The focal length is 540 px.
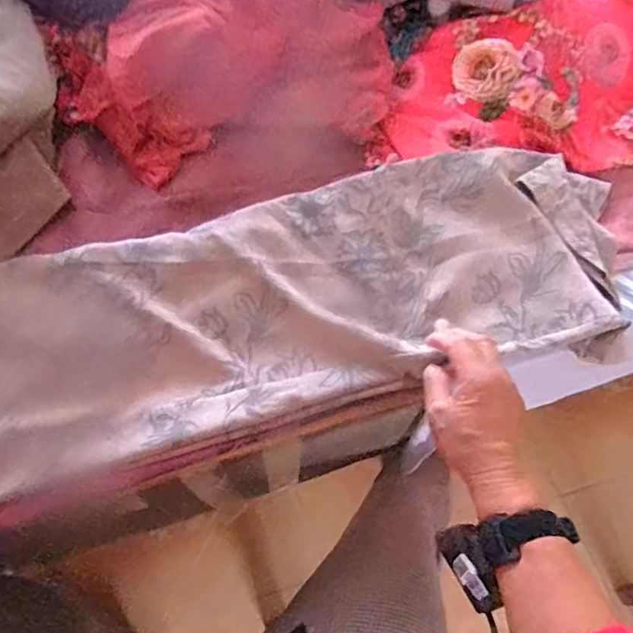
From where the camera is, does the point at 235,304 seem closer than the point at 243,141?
Yes

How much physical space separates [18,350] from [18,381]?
31mm

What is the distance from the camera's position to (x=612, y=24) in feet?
2.303

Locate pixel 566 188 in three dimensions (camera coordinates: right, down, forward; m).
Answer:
(0.252, -0.124, 0.602)

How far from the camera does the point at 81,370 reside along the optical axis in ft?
1.654

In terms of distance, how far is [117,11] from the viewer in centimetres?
65.4

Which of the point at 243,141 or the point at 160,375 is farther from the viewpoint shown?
the point at 243,141

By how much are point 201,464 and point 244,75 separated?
424 mm

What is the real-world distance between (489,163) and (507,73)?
0.369ft

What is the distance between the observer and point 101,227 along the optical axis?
58.0cm

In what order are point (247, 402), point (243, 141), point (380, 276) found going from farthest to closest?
point (243, 141) > point (380, 276) > point (247, 402)

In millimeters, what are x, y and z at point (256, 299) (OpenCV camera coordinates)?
(-64, -13, 555)

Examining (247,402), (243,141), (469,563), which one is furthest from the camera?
(243,141)

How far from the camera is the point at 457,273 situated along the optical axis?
0.585 meters

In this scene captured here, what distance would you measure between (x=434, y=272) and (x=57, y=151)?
417 millimetres

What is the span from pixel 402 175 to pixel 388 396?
23.8 centimetres

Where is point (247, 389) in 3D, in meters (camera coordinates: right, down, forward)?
(-0.068, 0.073, 0.511)

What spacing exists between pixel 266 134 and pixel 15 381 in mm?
371

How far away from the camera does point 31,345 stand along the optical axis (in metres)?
0.506

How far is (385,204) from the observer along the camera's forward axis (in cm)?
59.6

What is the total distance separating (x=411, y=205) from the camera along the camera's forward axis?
1.971ft

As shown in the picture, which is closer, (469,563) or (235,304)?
(469,563)

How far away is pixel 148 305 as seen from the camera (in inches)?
20.91
